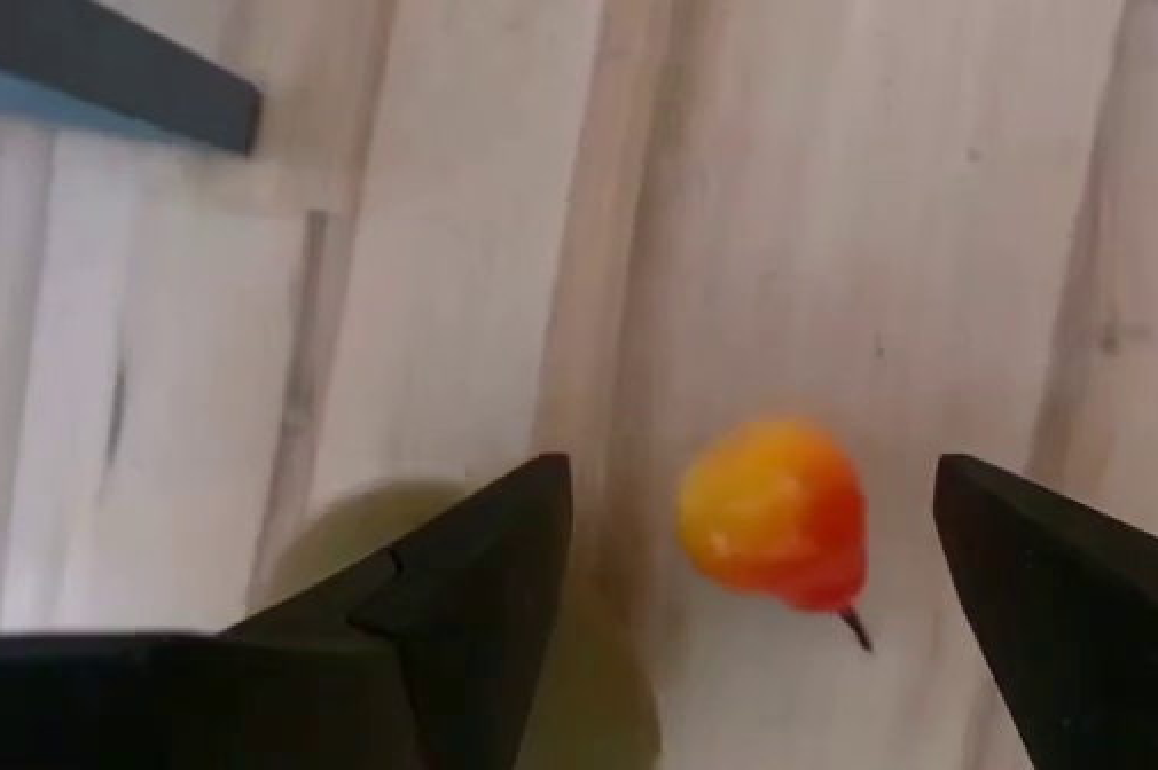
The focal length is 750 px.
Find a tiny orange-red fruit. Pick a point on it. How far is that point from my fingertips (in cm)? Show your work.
Where the fingertips would meet: pixel (760, 493), depth ~ 11.0 cm
Tiny orange-red fruit: pixel (773, 514), depth ~ 11.1 cm
Forward = object depth - fingertip depth = 11.1 - 11.0 = 0.1 cm
Right of the fingertips ~ 0.2 cm
Down from the fingertips ~ 0.3 cm
Distance = sqrt(forward**2 + right**2 + down**2) = sqrt(0.1**2 + 0.2**2 + 0.3**2) = 0.4 cm
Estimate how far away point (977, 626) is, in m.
0.095
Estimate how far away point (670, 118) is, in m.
0.137
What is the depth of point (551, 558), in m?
0.096
